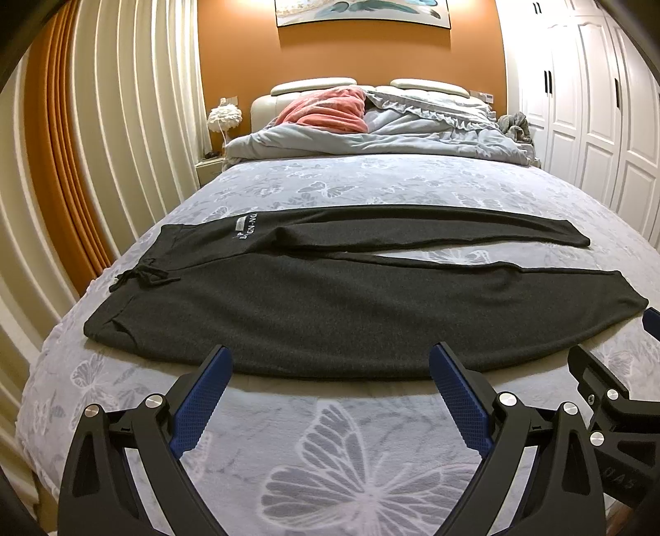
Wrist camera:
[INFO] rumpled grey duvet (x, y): 383,136
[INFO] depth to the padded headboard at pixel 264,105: 1485 mm
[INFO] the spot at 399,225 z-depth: 404 mm
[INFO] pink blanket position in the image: 325,111
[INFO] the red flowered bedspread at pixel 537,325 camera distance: red flowered bedspread not visible
